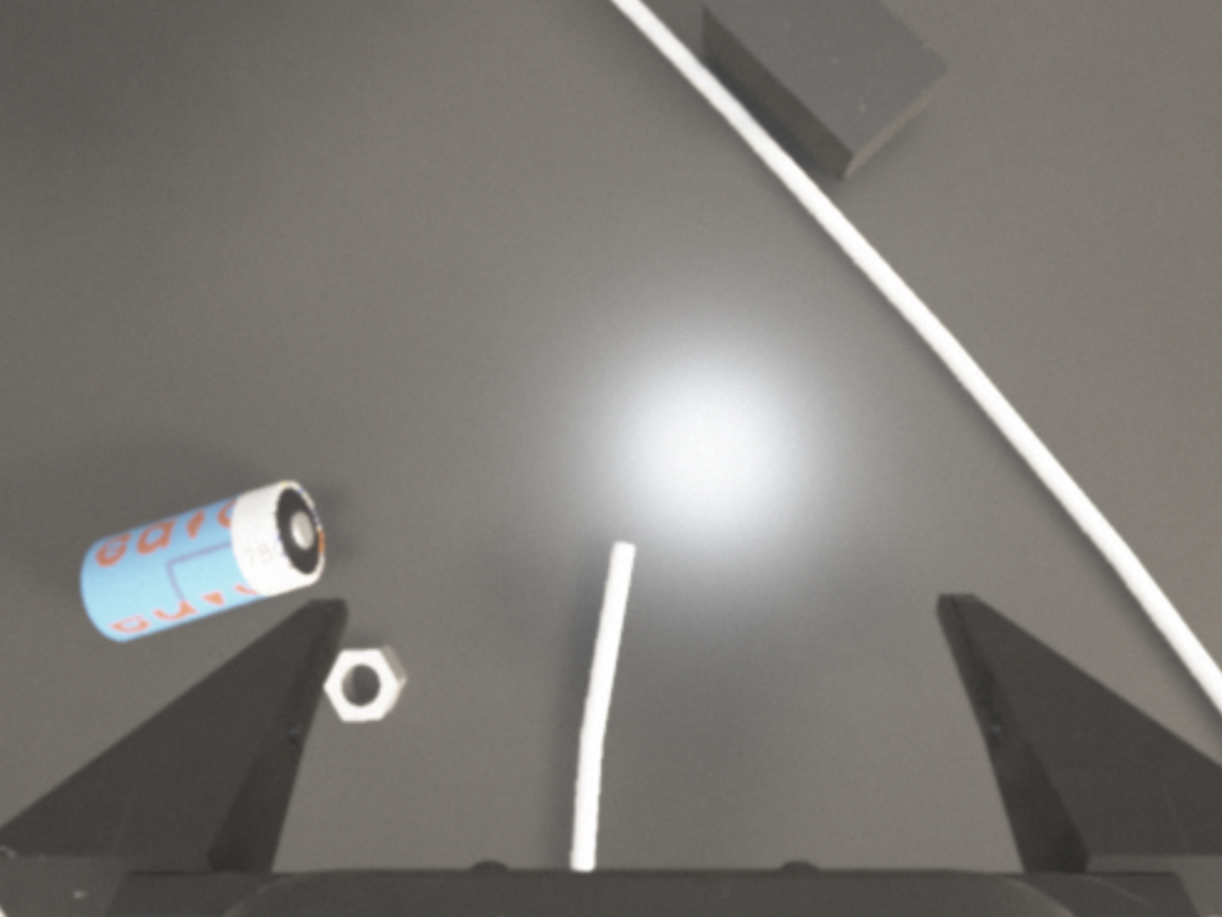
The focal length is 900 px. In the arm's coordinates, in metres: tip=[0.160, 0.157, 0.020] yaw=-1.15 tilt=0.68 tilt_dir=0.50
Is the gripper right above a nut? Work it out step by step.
Nut: pixel (351, 697)
Spot straight below the gripper: (658, 556)
Error right in the image: about -0.079 m
Error up in the image: about -0.034 m
Image right, in the arm's axes = (cos(yaw), sin(yaw)) = (cos(-1.15), sin(-1.15)) = (0.408, -0.913)
Image up, in the arm's axes = (-sin(yaw), cos(yaw)) = (0.913, 0.408)
Move = error right * image right + error up * image up = -0.079 * (0.408, -0.913) + (-0.034) * (0.913, 0.408) = (-0.063, 0.058) m
New position = tip + move = (0.160, 0.157) + (-0.063, 0.058) = (0.097, 0.215) m
Length of the move = sqrt((-0.063)^2 + 0.058^2) = 0.086 m
Lined up (within 0.02 m)? 0.086 >= 0.02, so no
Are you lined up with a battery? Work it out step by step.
Battery: pixel (202, 562)
Spot straight below the gripper: (658, 556)
Error right in the image: about -0.109 m
Error up in the image: about 0.002 m
Image right, in the arm's axes = (cos(yaw), sin(yaw)) = (cos(-1.15), sin(-1.15)) = (0.408, -0.913)
Image up, in the arm's axes = (-sin(yaw), cos(yaw)) = (0.913, 0.408)
Move = error right * image right + error up * image up = -0.109 * (0.408, -0.913) + 0.002 * (0.913, 0.408) = (-0.043, 0.100) m
New position = tip + move = (0.160, 0.157) + (-0.043, 0.100) = (0.117, 0.257) m
Length of the move = sqrt((-0.043)^2 + 0.100^2) = 0.109 m
Lined up (within 0.02 m)? 0.109 >= 0.02, so no
